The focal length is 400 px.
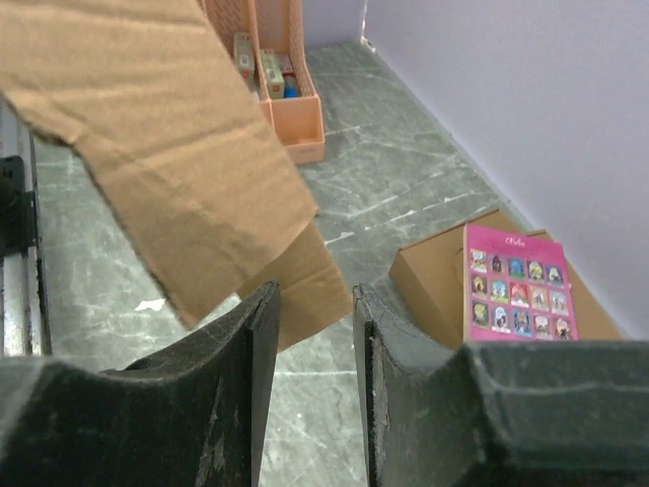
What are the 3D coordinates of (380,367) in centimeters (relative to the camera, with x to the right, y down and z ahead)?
(1.0, 2.6, 8.2)

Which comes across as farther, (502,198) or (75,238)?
(502,198)

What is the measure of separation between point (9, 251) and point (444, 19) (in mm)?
789

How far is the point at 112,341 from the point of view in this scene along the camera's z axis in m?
0.500

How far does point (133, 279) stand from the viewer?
551 mm

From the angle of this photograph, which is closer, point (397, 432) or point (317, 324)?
point (397, 432)

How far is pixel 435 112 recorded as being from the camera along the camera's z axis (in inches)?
31.87

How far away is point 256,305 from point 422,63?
2.658 feet

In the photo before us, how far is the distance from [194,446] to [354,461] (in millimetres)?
439

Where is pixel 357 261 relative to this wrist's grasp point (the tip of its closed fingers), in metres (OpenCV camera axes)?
(0.041, 0.014, 0.446)

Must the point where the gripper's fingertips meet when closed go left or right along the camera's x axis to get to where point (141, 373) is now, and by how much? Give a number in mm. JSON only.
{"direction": "left", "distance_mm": 29}

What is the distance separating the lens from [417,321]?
0.546 m

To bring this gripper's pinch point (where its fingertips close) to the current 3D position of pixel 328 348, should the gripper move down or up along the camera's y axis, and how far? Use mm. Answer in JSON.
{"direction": "down", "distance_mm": 123}

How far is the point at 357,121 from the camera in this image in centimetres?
78.2

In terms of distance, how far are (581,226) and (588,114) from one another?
161 mm

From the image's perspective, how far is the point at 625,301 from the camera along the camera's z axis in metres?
0.550

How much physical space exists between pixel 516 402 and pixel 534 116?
667 mm

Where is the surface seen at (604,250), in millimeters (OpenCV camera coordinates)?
(384, 13, 556)

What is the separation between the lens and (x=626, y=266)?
21.00 inches

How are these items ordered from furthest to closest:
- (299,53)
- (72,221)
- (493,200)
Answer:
1. (299,53)
2. (493,200)
3. (72,221)

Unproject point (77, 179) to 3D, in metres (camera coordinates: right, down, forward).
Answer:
(-0.417, -0.101, 0.646)

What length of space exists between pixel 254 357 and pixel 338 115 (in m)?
0.738

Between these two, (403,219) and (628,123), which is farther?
(403,219)

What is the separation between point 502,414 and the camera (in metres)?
0.033

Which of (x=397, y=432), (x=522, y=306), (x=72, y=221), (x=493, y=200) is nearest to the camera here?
(x=397, y=432)

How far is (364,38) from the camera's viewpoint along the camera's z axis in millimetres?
960

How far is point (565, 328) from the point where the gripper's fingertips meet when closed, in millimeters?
408
